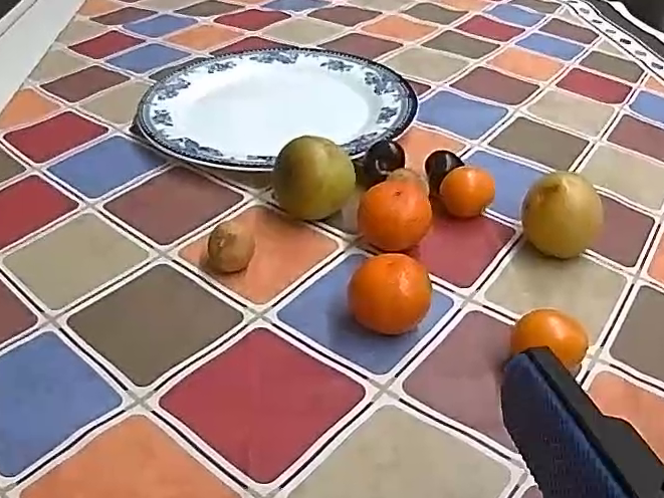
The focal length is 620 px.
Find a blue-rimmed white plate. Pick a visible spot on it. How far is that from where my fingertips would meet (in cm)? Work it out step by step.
Where the fingertips would meet: at (246, 337), depth ≈ 13.1 cm
Blue-rimmed white plate: at (229, 112), depth ≈ 49.1 cm
Forward = object depth - fingertip depth = 49.1 - 13.1 = 36.0 cm
Right of the fingertips ≈ -1.4 cm
Down from the fingertips ≈ -8.6 cm
Total distance = sqrt(forward^2 + right^2 + down^2) = sqrt(36.0^2 + (-1.4)^2 + (-8.6)^2) = 37.0 cm
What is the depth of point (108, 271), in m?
0.340
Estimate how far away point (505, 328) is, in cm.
28.3
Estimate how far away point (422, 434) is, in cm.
23.7
